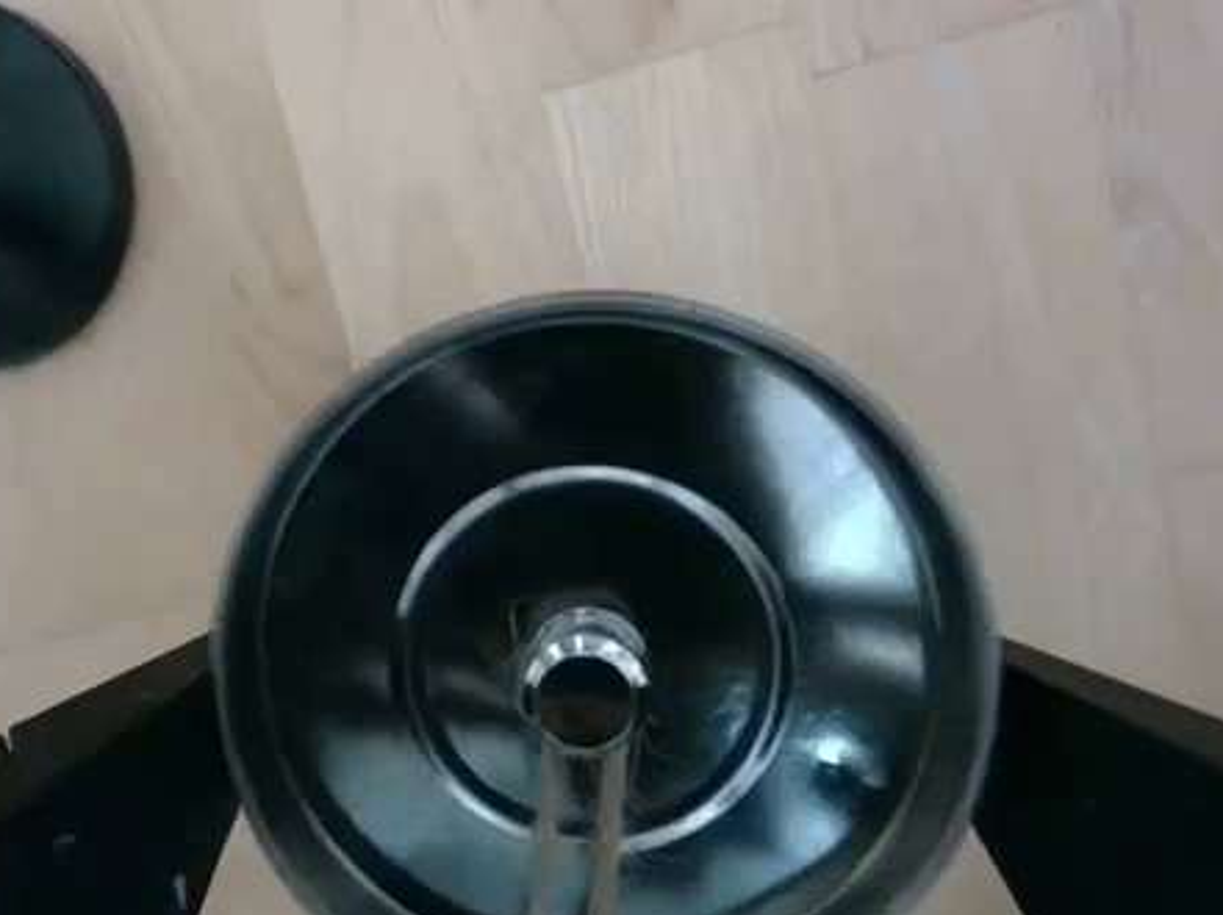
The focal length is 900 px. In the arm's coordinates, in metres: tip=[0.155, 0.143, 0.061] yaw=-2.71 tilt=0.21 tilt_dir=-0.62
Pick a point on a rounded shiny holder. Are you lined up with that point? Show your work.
Rounded shiny holder: at (603, 469)
Spot straight below the gripper: (591, 657)
Gap right in the picture: about 0.001 m
Gap up in the picture: about 0.025 m
Picture right, in the arm's axes = (cos(yaw), sin(yaw)) = (cos(-2.71), sin(-2.71)) = (-0.908, -0.418)
Picture up, in the arm's axes = (-sin(yaw), cos(yaw)) = (0.418, -0.908)
Move = gap right * picture right + gap up * picture up = 0.001 * (-0.908, -0.418) + 0.025 * (0.418, -0.908) = (0.010, -0.023) m
Target = tip + move = (0.155, 0.143) + (0.010, -0.023) = (0.165, 0.120) m
Length of the move = sqrt(0.010^2 + (-0.023)^2) = 0.025 m
Lined up (within 0.02 m)? 0.025 >= 0.02, so no
